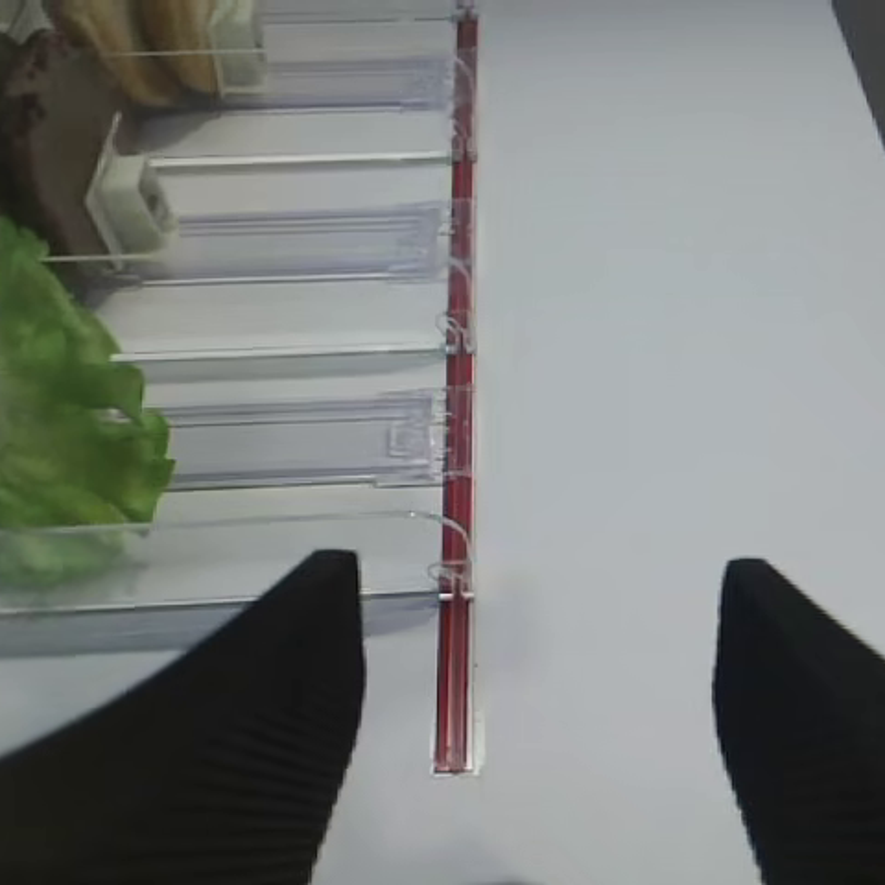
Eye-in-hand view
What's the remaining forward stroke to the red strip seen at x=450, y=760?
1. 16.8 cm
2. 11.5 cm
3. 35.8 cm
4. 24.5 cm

2.

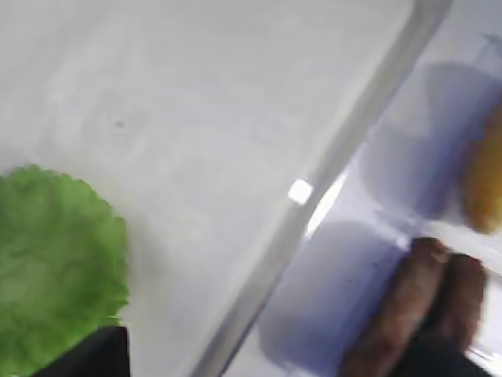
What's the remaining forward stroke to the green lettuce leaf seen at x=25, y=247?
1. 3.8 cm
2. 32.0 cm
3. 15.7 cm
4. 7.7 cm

3.

